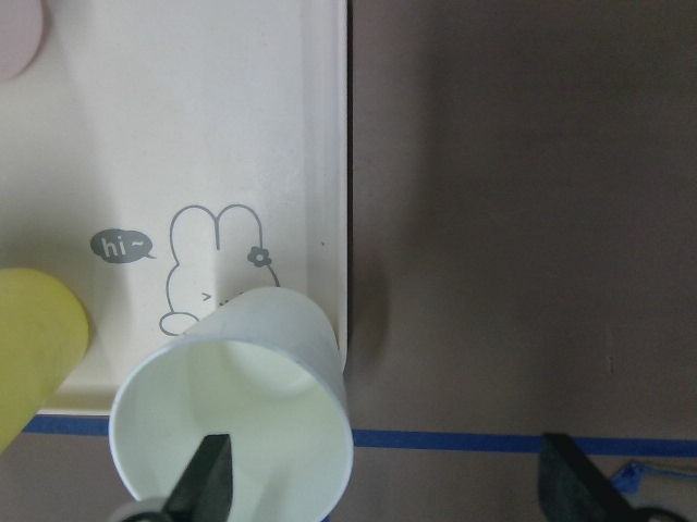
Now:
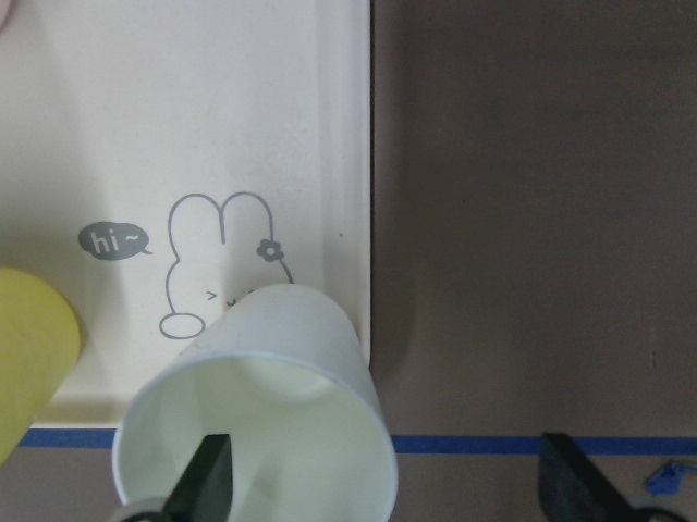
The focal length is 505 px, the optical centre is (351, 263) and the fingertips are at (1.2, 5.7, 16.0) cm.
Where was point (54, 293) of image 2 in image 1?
[68, 291]
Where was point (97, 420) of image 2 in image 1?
[99, 408]
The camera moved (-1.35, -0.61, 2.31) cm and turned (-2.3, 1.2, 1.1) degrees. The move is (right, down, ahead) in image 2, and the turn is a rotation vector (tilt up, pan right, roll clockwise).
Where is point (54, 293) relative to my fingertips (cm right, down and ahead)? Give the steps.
Match in image 1: (68, 291)
Lens distortion: small
Without the rotation = (68, 291) rotated by (2.3, -1.2, -1.1) degrees = (55, 276)
Disparity in y = 276 − 293 = -17 px
Pixels from centre = 276 − 263 = 13 px
Depth = (focal length × move down − pixels from centre × move ahead) / disparity = (505 × (-0.61) − 13 × 2.31) / (-17) = (-308.05 − 30.03) / (-17) = -338.08 / (-17) = 19.9 cm
Right of the camera = (x − centre x) × depth / focal length = (54 − 351) × 19.9 / 505 = -11.7 cm
Down from the camera = (y − centre y) × depth / focal length = (293 − 263) × 19.9 / 505 = 1.2 cm
From the fingertips = (right, down, depth) − fingertips = (-11.7, 1.2, 19.9) − (1.2, 5.7, 16.0) = (-12.9, -4.5, 3.9) cm
Between the fingers? no
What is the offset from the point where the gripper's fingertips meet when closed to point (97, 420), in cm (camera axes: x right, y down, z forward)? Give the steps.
Match in image 1: (99, 408)
Lens distortion: small
Without the rotation = (99, 408) rotated by (2.3, -1.2, -1.1) degrees = (91, 393)
Disparity in y = 393 − 420 = -27 px
Pixels from centre = 393 − 263 = 130 px
Depth = (focal length × move down − pixels from centre × move ahead) / disparity = (505 × (-0.61) − 130 × 2.31) / (-27) = (-308.05 − 300.3) / (-27) = -608.35 / (-27) = 22.5 cm
Right of the camera = (x − centre x) × depth / focal length = (97 − 351) × 22.5 / 505 = -11.3 cm
Down from the camera = (y − centre y) × depth / focal length = (420 − 263) × 22.5 / 505 = 7.0 cm
From the fingertips = (right, down, depth) − fingertips = (-11.3, 7.0, 22.5) − (1.2, 5.7, 16.0) = (-12.5, 1.3, 6.5) cm
Between the fingers? no
